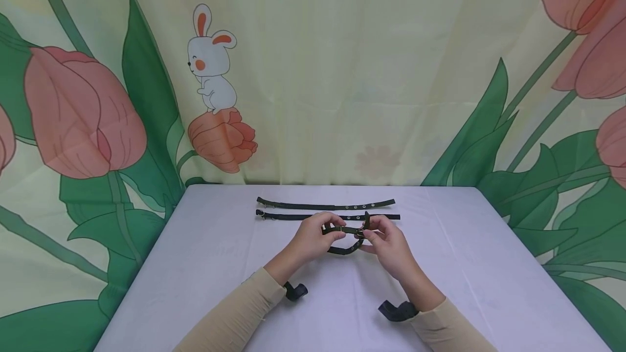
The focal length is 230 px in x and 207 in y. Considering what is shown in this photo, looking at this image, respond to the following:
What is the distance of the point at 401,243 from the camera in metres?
0.451

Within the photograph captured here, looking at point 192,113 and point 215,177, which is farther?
point 215,177

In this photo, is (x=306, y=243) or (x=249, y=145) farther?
(x=249, y=145)

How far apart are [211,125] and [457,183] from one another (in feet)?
2.689

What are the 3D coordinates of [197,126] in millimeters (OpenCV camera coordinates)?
(-291, -142, 589)

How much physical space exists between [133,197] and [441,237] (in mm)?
817

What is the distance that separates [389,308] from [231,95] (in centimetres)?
64.0

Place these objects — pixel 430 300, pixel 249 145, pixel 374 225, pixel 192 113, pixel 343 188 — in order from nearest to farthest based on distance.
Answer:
pixel 430 300
pixel 374 225
pixel 192 113
pixel 249 145
pixel 343 188

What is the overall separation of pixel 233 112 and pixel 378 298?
24.98 inches

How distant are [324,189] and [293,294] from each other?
389 mm

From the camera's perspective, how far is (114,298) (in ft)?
1.583

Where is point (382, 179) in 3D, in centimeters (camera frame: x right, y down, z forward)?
(25.0, 1.1, 78.6)

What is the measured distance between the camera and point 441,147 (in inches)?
27.50

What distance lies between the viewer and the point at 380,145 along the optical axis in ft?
2.243

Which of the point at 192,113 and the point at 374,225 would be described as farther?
the point at 192,113

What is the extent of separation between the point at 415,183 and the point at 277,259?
0.581 meters

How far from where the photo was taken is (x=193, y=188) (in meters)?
0.760

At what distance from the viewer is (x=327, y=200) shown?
28.78 inches

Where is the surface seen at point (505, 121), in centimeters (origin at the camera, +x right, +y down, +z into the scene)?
(51.9, -16.0, 60.4)

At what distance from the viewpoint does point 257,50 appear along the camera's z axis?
1.680 feet

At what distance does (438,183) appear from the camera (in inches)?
31.63

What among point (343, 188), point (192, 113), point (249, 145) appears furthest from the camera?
point (343, 188)

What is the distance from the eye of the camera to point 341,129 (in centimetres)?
64.3
